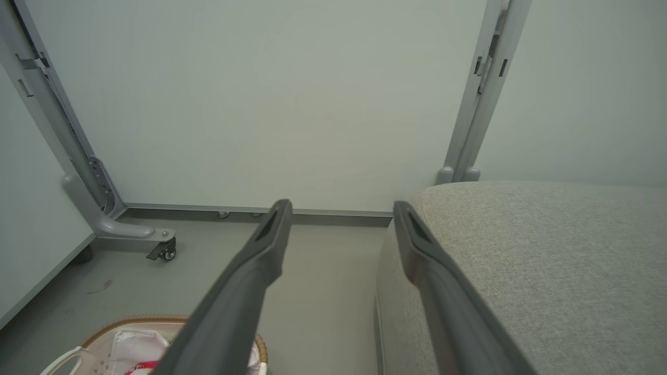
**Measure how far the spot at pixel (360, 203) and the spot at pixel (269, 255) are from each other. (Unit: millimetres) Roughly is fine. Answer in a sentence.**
Between the spot at pixel (360, 203) and the spot at pixel (269, 255), the distance is 683 mm.

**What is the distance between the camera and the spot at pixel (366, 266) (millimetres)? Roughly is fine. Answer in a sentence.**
In this image, the depth of the spot at pixel (366, 266) is roughly 691 mm.

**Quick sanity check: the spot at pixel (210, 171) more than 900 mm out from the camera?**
no

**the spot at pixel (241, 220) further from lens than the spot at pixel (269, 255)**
yes

